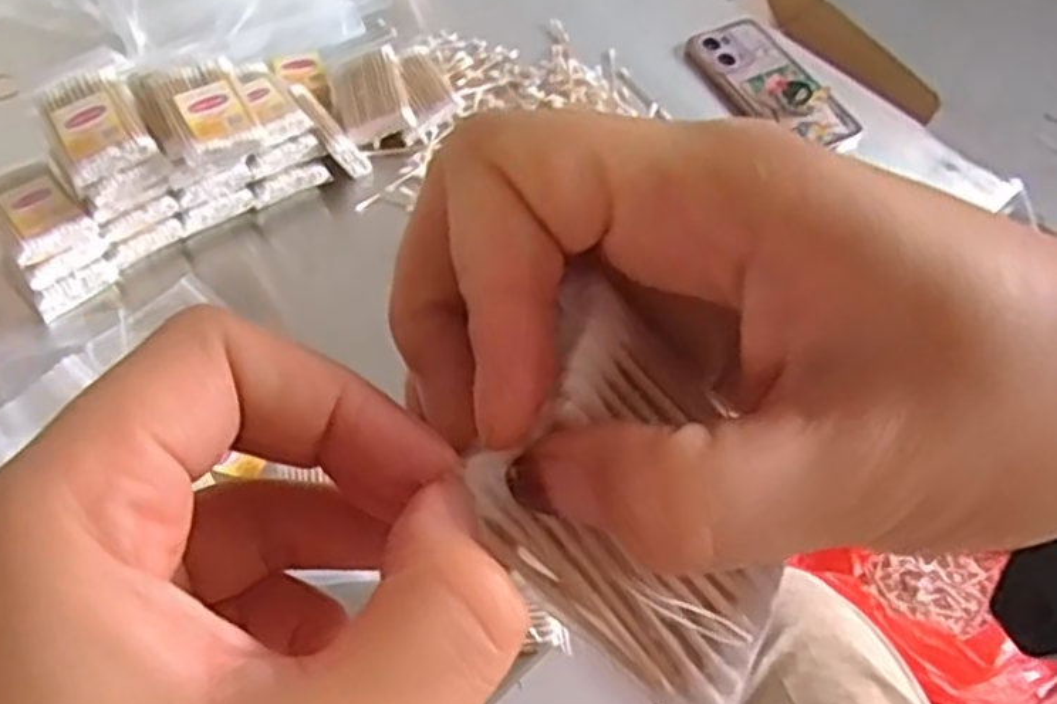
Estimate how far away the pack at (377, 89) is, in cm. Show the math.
Opposite edges: (356, 54), (386, 138)
True size ~ 7.3 cm
Apparent size = sqrt((386 - 356)**2 + (138 - 54)**2) = 89 px
Focal length ~ 970 px
Distance = focal length * true size / apparent size = 970 * 7.3 / 89 = 79.6 cm
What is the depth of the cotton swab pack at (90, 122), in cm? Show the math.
Opposite edges: (65, 75), (115, 174)
True size ~ 7.4 cm
Apparent size = sqrt((115 - 65)**2 + (174 - 75)**2) = 111 px
Distance = focal length * true size / apparent size = 970 * 7.4 / 111 = 64.7 cm
